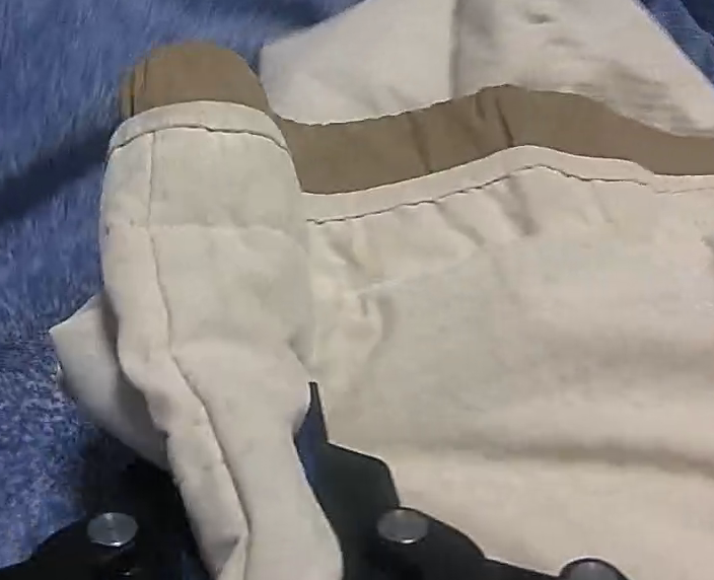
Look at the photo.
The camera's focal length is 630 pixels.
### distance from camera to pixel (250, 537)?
I'd estimate 7.6 cm.

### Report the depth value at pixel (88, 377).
Approximately 10.0 cm.

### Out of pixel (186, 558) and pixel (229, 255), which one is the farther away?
Looks like pixel (229, 255).

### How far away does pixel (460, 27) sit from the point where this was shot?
Around 22.8 cm.

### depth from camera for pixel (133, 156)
Roughly 11.2 cm from the viewpoint.

